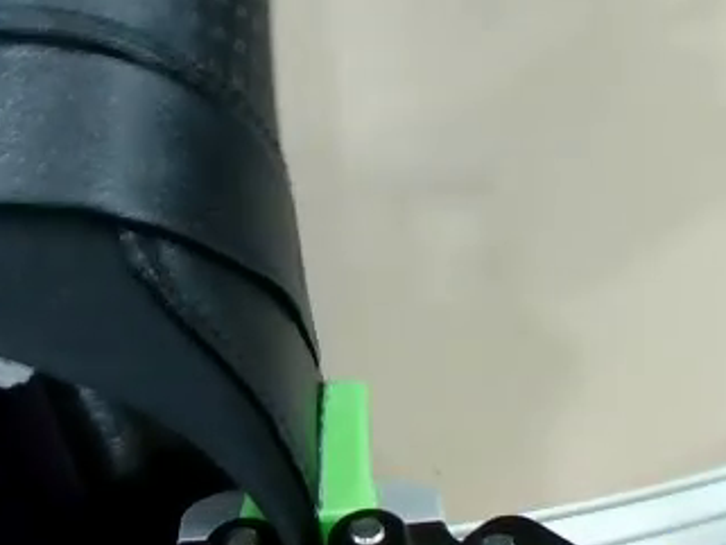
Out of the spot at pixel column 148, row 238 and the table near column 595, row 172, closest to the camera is the spot at pixel column 148, row 238.
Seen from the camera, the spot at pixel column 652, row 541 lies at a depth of 0.547 meters.
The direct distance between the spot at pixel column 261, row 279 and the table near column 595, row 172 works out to 0.315 meters.
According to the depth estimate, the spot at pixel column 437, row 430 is 0.393 meters from the camera.
